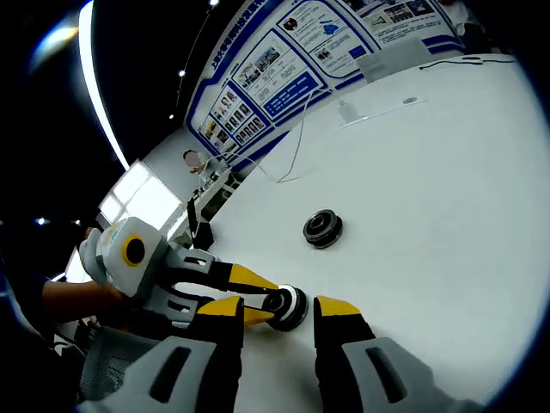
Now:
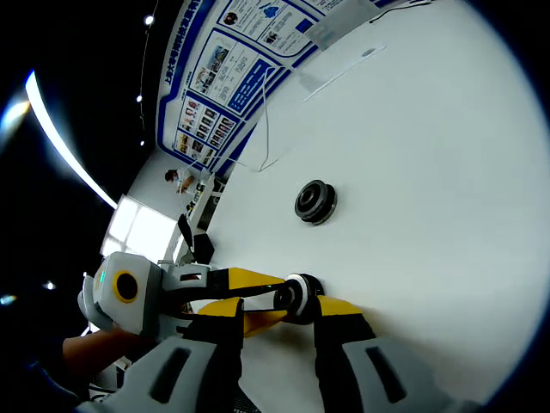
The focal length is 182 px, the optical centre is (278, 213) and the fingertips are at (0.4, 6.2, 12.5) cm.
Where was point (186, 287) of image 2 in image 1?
[188, 269]
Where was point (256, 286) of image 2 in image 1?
[252, 286]
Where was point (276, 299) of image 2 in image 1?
[266, 302]
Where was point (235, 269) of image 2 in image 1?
[238, 266]
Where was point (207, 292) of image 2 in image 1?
[206, 279]
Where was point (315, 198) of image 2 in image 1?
[324, 225]
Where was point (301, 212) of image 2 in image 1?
[308, 234]
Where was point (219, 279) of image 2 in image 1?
[221, 270]
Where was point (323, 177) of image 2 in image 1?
[334, 209]
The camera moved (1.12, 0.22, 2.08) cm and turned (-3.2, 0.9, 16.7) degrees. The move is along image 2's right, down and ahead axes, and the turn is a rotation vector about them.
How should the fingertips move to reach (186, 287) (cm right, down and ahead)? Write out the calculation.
Same point in image 1: (188, 269)
Lens distortion: too large to triangulate
Depth by eye: about 14.0 cm
Right of the camera: about -8.3 cm
Down from the camera: about 6.7 cm
Offset = (right, down, depth) - fingertips = (-8.3, 6.7, 14.0) - (0.4, 6.2, 12.5) = (-8.7, 0.5, 1.5) cm
Between the fingers? no
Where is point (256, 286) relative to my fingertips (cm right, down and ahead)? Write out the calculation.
Same point in image 1: (252, 286)
Lens distortion: too large to triangulate
Depth by eye: about 13.3 cm
Right of the camera: about -1.7 cm
Down from the camera: about 5.7 cm
Offset = (right, down, depth) - fingertips = (-1.7, 5.7, 13.3) - (0.4, 6.2, 12.5) = (-2.1, -0.5, 0.8) cm
Between the fingers? maybe
